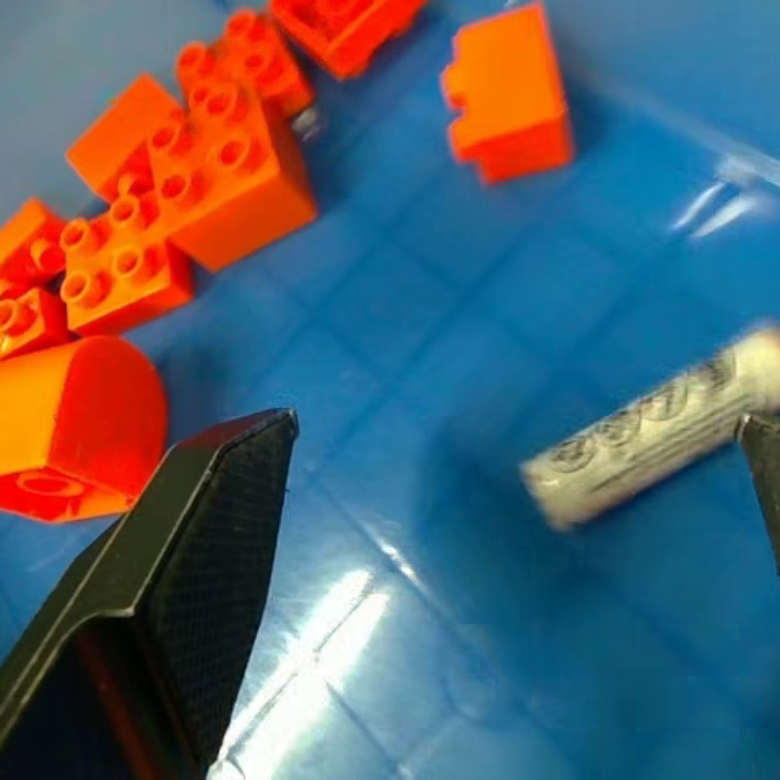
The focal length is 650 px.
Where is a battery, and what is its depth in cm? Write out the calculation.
Position in the image: (665, 426)
Edge pixels: (650, 391), (691, 462)
Span in pixels = √((691 − 650)² + (462 − 391)²) = 82 px
Real span ≈ 1.4 cm
Distance = focal length × real span ÷ span in pixels = 650 × 1.4 ÷ 82 = 11.1 cm
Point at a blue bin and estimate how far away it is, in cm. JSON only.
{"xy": [444, 293], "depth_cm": 13.7}
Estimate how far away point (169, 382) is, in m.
0.154
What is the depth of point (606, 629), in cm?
10.6
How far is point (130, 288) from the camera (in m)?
0.156
